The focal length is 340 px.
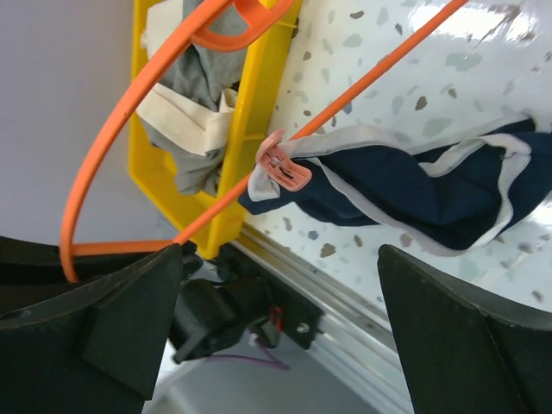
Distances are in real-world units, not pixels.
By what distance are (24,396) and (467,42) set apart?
12.37 inches

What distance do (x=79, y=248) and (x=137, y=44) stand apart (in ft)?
1.271

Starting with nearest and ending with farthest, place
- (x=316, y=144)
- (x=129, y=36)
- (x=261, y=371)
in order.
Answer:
(x=316, y=144) < (x=129, y=36) < (x=261, y=371)

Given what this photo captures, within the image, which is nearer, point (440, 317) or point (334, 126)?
point (440, 317)

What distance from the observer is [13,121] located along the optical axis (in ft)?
1.440

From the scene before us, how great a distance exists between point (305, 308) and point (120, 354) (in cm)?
35.8

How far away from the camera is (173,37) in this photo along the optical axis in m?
0.138

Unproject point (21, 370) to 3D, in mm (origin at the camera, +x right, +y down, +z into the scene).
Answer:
(-46, 28, 59)

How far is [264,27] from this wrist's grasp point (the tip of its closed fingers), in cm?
10.1

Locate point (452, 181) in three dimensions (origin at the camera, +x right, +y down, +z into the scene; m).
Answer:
(0.129, -0.023, 0.257)

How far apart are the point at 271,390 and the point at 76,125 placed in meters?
0.508

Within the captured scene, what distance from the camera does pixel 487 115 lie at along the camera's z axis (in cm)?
25.7

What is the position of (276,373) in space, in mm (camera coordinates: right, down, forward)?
(-10, 251, 525)

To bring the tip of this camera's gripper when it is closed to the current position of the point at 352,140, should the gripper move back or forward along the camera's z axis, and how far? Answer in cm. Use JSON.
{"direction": "forward", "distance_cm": 6.7}

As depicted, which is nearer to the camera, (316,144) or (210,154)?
(316,144)

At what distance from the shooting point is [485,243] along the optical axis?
0.769ft

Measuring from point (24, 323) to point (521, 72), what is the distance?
0.303 metres

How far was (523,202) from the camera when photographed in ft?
0.739

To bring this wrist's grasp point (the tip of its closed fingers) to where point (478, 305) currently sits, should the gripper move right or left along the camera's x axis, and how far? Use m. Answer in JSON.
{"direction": "right", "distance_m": 0.048}

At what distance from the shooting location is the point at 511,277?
0.272 meters

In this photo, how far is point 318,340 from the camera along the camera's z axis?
442 mm

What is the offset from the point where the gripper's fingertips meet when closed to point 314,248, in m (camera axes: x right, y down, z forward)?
(0.040, 0.026, 0.263)

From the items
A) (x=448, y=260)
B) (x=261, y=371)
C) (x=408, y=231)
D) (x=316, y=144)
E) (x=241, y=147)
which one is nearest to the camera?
(x=316, y=144)

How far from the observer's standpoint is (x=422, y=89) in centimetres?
28.4

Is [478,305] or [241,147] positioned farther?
[241,147]

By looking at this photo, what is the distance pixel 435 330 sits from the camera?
3.71 inches

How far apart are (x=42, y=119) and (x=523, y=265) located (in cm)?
58.2
